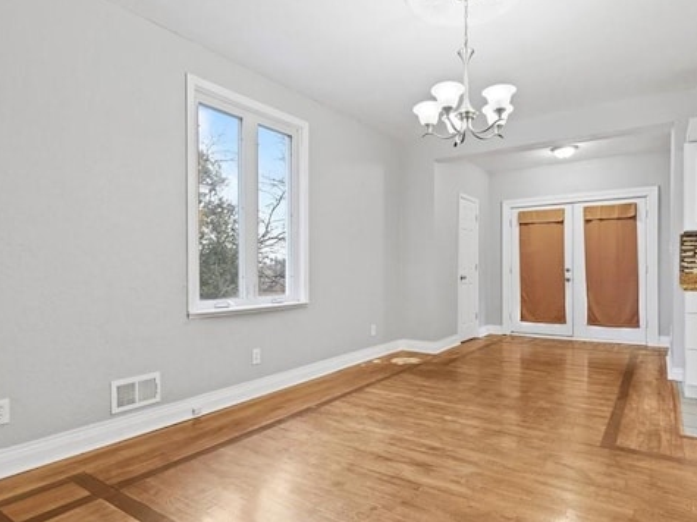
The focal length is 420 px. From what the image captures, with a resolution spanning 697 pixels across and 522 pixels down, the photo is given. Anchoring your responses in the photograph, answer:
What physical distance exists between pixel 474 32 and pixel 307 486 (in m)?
3.08

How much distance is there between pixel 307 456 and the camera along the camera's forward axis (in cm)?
243

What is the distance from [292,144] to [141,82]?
1480 mm

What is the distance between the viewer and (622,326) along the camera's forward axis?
19.1ft

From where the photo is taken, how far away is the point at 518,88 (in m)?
3.86

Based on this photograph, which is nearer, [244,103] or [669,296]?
[244,103]

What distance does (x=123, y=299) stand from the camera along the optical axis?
283 centimetres

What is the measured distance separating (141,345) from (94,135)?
1.35 meters

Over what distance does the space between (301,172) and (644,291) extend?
5.02m

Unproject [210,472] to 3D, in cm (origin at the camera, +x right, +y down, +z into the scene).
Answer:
(-72, 112, 227)

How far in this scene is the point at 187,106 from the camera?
321 cm

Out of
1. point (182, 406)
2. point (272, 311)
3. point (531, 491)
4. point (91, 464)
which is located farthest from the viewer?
point (272, 311)

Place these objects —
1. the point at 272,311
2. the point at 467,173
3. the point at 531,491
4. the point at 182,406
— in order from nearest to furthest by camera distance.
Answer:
the point at 531,491, the point at 182,406, the point at 272,311, the point at 467,173

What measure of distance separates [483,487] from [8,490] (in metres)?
2.32

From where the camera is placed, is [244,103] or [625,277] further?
[625,277]

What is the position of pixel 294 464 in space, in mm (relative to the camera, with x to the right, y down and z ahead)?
(-293, 1125, 2339)

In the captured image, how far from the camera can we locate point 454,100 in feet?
8.72

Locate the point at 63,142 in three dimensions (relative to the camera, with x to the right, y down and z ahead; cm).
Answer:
(-164, -68, 260)

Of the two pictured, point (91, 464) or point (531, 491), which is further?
point (91, 464)

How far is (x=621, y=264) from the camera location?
582 centimetres

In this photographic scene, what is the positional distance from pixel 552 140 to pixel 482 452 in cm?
347

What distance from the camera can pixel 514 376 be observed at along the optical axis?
4.11 m

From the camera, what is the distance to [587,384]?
374cm
